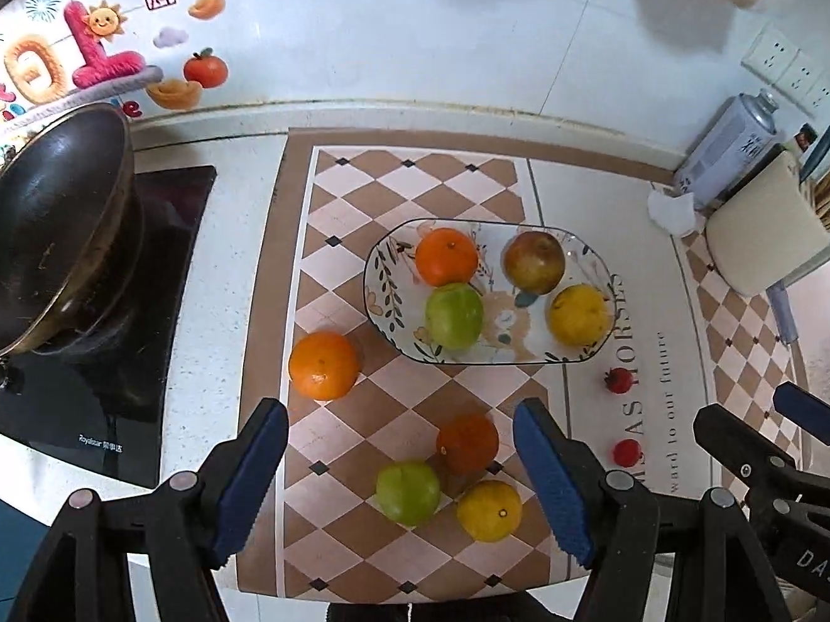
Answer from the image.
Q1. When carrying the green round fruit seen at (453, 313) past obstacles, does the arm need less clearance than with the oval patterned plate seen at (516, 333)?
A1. yes

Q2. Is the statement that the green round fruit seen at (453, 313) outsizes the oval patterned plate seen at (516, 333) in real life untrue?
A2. yes

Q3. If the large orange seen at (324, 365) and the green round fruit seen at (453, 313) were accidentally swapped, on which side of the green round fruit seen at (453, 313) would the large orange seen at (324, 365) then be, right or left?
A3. right

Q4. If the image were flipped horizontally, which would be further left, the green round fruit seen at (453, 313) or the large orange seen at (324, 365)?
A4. the green round fruit

